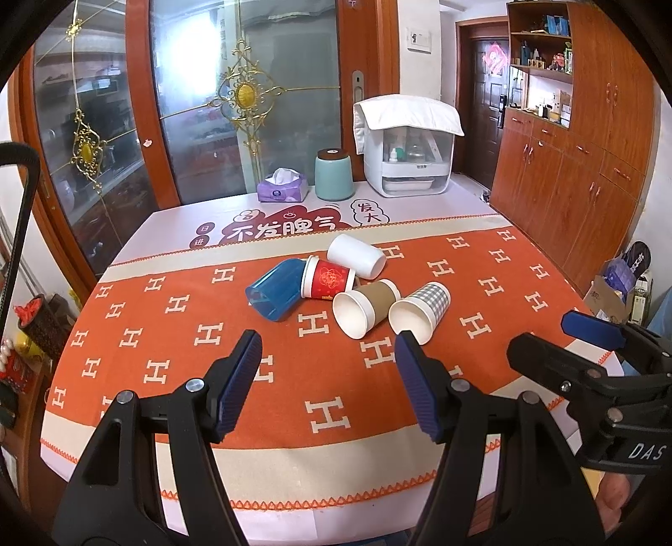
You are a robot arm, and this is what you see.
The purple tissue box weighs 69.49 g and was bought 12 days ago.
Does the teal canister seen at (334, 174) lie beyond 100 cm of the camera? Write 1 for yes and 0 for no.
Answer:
0
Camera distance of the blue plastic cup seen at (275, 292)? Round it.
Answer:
38 cm
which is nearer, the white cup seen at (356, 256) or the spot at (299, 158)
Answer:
the white cup seen at (356, 256)
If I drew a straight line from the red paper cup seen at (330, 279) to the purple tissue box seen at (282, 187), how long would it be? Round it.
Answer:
43 cm
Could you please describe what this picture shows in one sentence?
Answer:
Black robot grippers are in front of a table with an orange and cream cloth, on which several cups lie on their sides, with a tissue box and a white cabinet-like container behind them and wooden-framed glass doors in the background.
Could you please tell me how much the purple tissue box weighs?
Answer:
The purple tissue box weighs 69.49 g.
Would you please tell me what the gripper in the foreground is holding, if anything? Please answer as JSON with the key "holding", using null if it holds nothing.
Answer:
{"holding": null}
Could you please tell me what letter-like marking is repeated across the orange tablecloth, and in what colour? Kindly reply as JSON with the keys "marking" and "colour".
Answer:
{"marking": "H", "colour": "white"}
